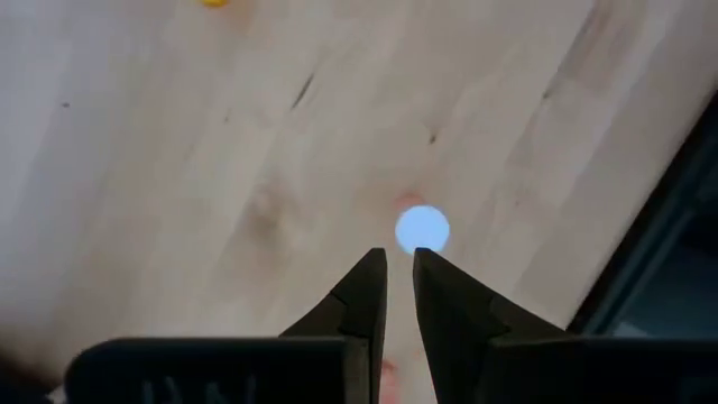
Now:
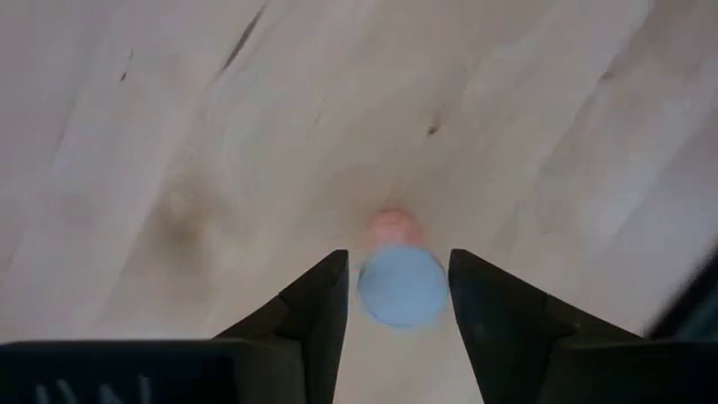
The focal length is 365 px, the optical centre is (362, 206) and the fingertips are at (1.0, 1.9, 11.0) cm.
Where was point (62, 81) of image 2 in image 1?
[185, 124]
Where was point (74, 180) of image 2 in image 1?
[192, 189]
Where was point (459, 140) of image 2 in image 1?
[450, 146]
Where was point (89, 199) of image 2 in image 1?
[201, 202]
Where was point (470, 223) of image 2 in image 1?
[461, 204]
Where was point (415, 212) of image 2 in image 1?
[424, 197]
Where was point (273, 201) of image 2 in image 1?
[327, 197]
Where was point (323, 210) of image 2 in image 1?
[361, 202]
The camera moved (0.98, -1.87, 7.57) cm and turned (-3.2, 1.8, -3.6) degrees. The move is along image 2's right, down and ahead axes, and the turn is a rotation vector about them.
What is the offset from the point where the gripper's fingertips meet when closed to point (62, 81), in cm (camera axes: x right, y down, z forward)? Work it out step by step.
Same point in image 1: (185, 124)
Lens distortion: small
Without the rotation = (185, 124) rotated by (3.2, -1.8, 3.6) degrees = (174, 89)
Shift in x = 174 - 62 = 112 px
Pixels from centre = 174 - 362 = -188 px
Depth = (focal length * move right - pixels from centre * move ahead) / shift = (365 * 0.98 - (-188) * 7.57) / 112 = (357.7 - (-1423.16)) / 112 = 1780.86 / 112 = 15.9 cm
Right of the camera ≈ -13.3 cm
Down from the camera ≈ -5.5 cm
Offset = (right, down, depth) - fingertips = (-13.3, -5.5, 15.9) - (1.0, 1.9, 11.0) = (-14.3, -7.4, 4.9) cm
If I closed now, would that point be between the fingertips? no
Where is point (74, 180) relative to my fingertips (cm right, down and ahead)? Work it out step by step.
Same point in image 1: (192, 189)
Lens distortion: small
Without the rotation = (192, 189) rotated by (3.2, -1.8, 3.6) degrees = (179, 157)
Shift in x = 179 - 74 = 105 px
Pixels from centre = 179 - 362 = -183 px
Depth = (focal length * move right - pixels from centre * move ahead) / shift = (365 * 0.98 - (-183) * 7.57) / 105 = (357.7 - (-1385.31)) / 105 = 1743.01 / 105 = 16.6 cm
Right of the camera ≈ -13.3 cm
Down from the camera ≈ -1.2 cm
Offset = (right, down, depth) - fingertips = (-13.3, -1.2, 16.6) - (1.0, 1.9, 11.0) = (-14.3, -3.1, 5.6) cm
If I closed now, would that point be between the fingertips? no
